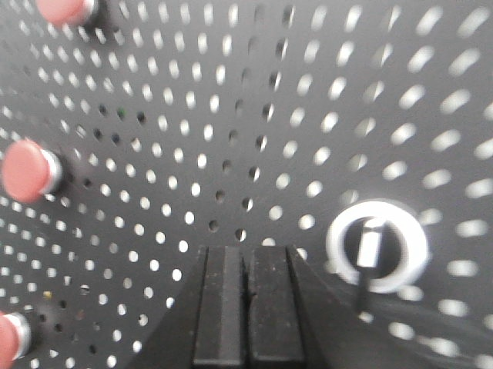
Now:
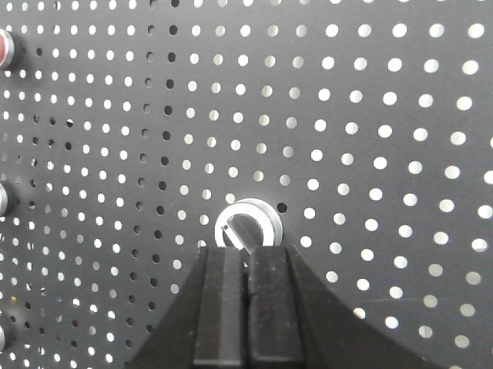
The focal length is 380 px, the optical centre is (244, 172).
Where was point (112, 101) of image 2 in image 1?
[203, 69]
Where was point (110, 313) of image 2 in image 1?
hidden
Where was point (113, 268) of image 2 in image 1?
[176, 271]
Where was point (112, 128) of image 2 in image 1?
[198, 100]
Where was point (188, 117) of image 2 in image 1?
[301, 87]
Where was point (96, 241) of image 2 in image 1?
[159, 234]
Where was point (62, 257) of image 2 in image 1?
[114, 251]
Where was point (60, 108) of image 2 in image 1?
[139, 75]
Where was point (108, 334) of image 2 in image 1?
hidden
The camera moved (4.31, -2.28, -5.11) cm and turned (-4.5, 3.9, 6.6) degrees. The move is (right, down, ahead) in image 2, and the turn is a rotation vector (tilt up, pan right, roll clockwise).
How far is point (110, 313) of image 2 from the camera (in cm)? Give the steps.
In image 1: hidden, so can't triangulate
Depth by eye: about 26.5 cm
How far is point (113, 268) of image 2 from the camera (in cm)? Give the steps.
In image 1: (176, 271)
Lens distortion: small
Corrected for the turn = (176, 271) rotated by (4.5, -3.9, -6.6) degrees = (161, 249)
Parallax in x = 161 - 113 = 48 px
Pixels from centre = 161 - 244 = -83 px
Depth = (focal length * move right - pixels from centre * move ahead) / parallax = (380 * 4.31 - (-83) * (-5.11)) / 48 = (1637.8 - 424.13) / 48 = 1213.67 / 48 = 25.3 cm
